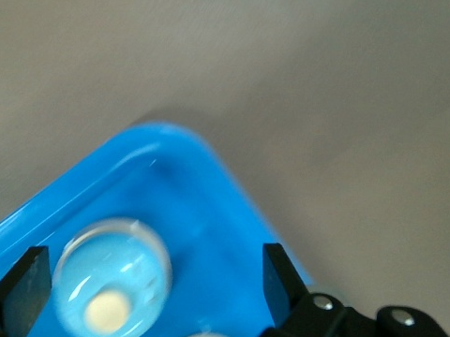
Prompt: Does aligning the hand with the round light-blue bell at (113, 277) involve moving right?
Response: no

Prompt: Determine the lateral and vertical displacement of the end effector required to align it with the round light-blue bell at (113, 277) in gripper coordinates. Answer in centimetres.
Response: left by 2.4 centimetres; down by 2.6 centimetres

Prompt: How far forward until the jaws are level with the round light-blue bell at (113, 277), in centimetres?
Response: 2.3 centimetres

